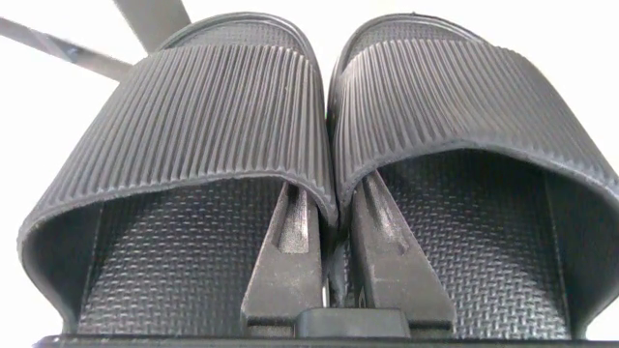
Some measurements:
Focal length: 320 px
(1) what is distance of the point at (459, 176) to the camera
Use a full sentence.
Solution: The point at (459, 176) appears at a camera distance of 11.8cm.
(2) What's the camera depth reading for the point at (478, 209)? Use a full sentence.
Solution: In this image, the depth of the point at (478, 209) is roughly 11.5cm.
